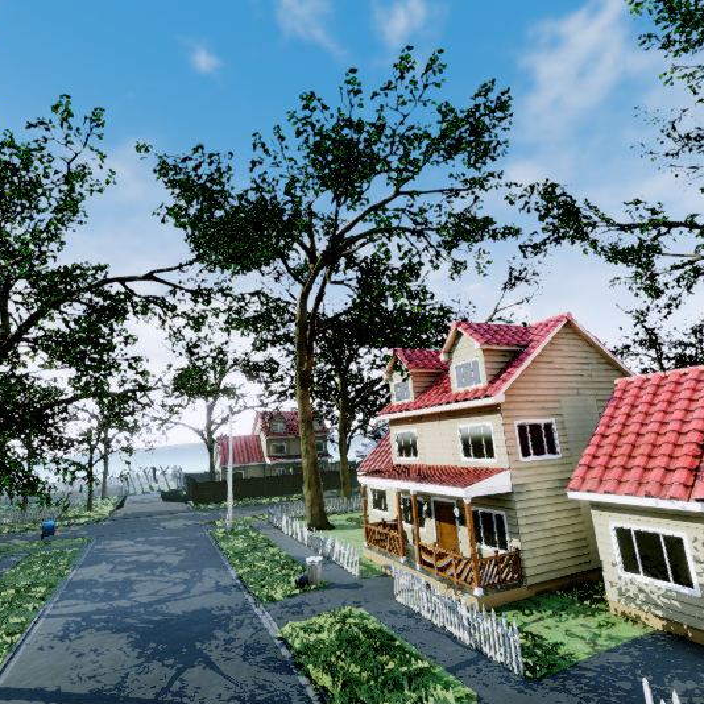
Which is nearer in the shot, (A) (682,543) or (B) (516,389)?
(A) (682,543)

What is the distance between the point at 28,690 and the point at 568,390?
18.5 meters

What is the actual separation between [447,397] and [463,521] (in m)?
4.72

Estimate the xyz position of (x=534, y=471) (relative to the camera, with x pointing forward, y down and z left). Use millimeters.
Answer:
(15067, 4110, -6359)

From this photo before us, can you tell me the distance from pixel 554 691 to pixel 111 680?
33.5 ft

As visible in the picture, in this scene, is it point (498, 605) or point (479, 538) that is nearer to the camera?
point (498, 605)

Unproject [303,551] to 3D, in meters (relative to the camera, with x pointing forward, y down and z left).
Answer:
(21.83, 9.97, 2.43)

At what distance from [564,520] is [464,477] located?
12.5 ft

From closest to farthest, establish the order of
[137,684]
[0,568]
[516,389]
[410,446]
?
1. [137,684]
2. [516,389]
3. [410,446]
4. [0,568]

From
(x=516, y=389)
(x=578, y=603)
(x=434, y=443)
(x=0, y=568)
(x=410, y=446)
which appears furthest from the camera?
(x=0, y=568)

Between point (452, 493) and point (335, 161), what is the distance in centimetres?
1427

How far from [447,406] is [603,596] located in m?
7.47

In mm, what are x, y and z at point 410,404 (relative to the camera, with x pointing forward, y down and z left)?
(20145, 2403, -2766)

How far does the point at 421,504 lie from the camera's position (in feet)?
63.9

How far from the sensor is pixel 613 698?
345 inches

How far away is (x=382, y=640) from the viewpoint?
11.7 m

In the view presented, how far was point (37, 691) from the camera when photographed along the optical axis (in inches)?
412

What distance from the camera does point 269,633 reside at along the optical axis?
12999mm

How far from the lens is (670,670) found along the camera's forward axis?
31.1 feet

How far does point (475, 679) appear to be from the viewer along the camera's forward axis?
9.74m

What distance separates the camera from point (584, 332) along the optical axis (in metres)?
17.4

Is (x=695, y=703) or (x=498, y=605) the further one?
(x=498, y=605)

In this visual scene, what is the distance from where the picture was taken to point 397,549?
17.8 m
